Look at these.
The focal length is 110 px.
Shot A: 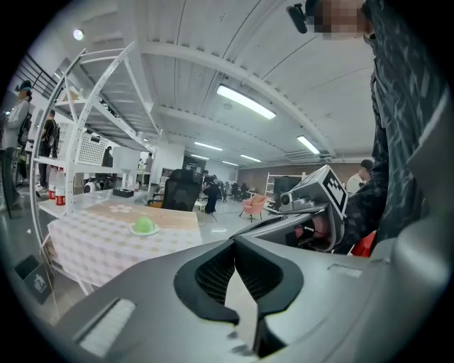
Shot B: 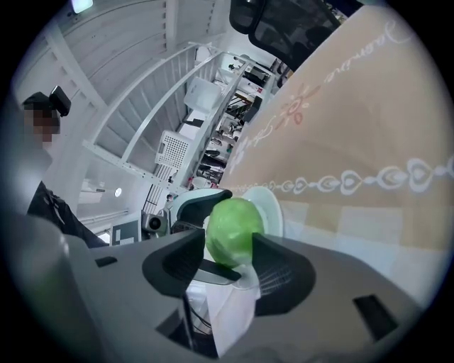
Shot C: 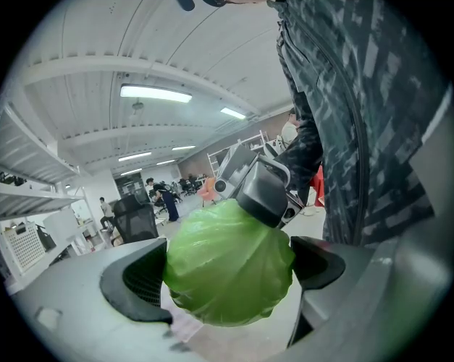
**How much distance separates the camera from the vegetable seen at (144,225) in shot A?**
0.42 m.

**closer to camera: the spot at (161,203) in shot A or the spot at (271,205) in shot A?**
The spot at (161,203) in shot A.

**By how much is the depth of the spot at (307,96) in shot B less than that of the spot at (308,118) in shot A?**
1.82 m.

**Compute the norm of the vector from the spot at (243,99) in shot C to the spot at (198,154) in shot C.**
3.61 m.

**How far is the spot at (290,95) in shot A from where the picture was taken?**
1.52 m.

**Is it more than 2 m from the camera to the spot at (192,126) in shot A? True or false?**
True.

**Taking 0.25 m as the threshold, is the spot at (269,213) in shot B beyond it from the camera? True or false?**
False.

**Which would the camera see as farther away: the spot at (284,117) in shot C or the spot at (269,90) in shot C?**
The spot at (284,117) in shot C.

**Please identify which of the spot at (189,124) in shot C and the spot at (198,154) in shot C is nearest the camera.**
The spot at (189,124) in shot C.

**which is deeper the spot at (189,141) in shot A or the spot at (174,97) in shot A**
The spot at (189,141) in shot A.

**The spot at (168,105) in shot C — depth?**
2.14 m.

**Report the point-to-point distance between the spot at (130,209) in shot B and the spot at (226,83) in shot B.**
7.57 m.

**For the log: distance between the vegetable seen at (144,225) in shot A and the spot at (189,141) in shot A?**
5.25 m.

